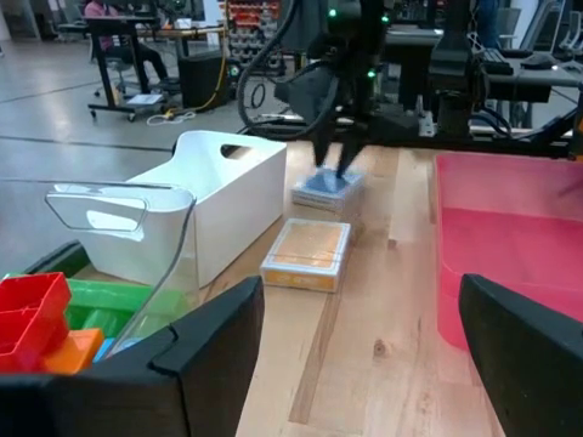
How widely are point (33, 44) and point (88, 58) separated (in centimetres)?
112.0

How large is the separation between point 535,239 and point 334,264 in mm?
226

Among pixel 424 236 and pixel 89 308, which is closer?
pixel 89 308

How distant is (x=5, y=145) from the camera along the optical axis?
351.4 cm

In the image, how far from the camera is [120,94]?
4170 mm

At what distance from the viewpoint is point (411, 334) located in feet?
0.933

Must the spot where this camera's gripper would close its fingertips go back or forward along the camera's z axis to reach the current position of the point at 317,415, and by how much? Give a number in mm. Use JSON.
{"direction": "forward", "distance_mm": 124}

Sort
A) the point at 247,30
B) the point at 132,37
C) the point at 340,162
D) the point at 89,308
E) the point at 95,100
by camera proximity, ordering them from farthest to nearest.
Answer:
the point at 247,30, the point at 95,100, the point at 132,37, the point at 340,162, the point at 89,308

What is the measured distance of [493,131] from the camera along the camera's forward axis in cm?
66.7

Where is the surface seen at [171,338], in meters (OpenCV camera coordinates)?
(-0.021, 0.021, 0.071)

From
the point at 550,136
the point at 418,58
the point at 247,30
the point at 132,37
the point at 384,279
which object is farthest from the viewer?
the point at 247,30

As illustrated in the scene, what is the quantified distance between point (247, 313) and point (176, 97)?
4.624m

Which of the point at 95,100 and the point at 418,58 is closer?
the point at 418,58

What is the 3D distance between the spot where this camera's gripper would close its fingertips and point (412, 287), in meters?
0.243

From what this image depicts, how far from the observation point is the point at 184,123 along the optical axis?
3904 mm

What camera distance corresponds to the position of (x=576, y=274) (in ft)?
1.096

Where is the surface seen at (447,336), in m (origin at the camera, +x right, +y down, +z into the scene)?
(0.113, 0.086, 0.274)

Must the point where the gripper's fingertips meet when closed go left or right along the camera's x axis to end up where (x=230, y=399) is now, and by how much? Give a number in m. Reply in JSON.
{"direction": "left", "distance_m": 0.033}

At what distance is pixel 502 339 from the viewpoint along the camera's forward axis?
8.0cm

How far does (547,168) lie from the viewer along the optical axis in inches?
15.96

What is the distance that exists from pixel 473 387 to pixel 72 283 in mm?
278

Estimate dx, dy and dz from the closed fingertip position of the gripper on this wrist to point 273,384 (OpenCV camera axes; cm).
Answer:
(-3.2, 8.7, 14.6)

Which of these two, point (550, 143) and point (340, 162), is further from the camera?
point (550, 143)

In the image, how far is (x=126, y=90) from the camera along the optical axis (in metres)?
4.325

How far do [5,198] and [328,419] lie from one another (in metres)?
0.274

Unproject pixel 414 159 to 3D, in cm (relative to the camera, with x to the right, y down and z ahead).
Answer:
(19.8, -9.4, 61.6)

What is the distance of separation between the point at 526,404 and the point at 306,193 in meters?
0.410
